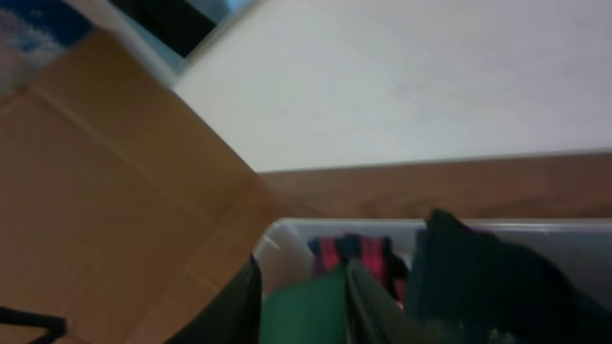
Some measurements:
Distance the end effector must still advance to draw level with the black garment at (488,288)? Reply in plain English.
Moving straight along its axis, the tool tip reaches the level of the black garment at (488,288) after 6.6 cm.
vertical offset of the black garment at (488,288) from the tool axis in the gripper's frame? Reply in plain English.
The up/down offset of the black garment at (488,288) from the tool axis, in the gripper's own frame, is 6.8 cm down.
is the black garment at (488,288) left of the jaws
No
